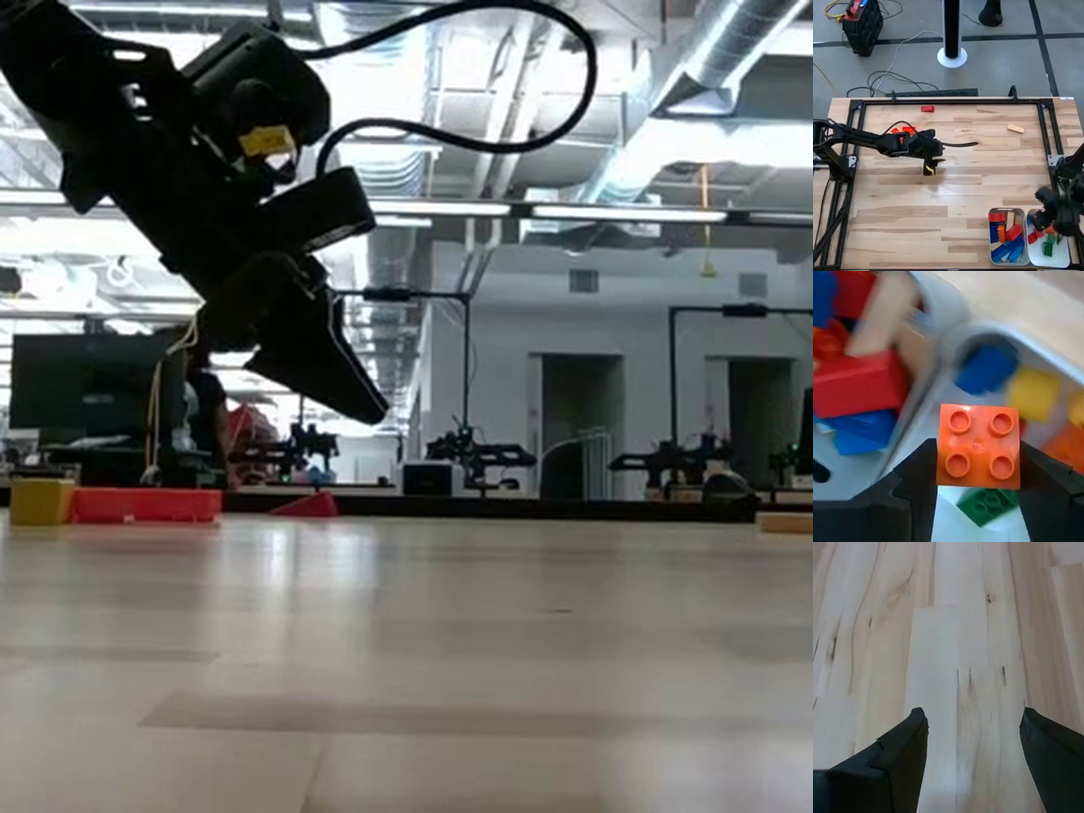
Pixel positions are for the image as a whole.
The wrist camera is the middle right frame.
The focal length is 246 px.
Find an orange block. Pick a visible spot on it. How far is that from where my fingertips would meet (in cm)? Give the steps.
Where the fingertips would meet: at (977, 448), depth ≈ 10.9 cm
Orange block: at (979, 446), depth ≈ 9.1 cm
Forward = object depth − fingertip depth = 9.1 − 10.9 = -1.8 cm
Right of the fingertips ≈ -0.1 cm
Down from the fingertips ≈ -0.4 cm
Straight-line distance = √(forward² + right² + down²) = √((-1.8)² + (-0.1)² + (-0.4)²) = 1.8 cm
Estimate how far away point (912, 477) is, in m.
0.071
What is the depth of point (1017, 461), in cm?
9.1
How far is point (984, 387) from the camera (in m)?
0.158
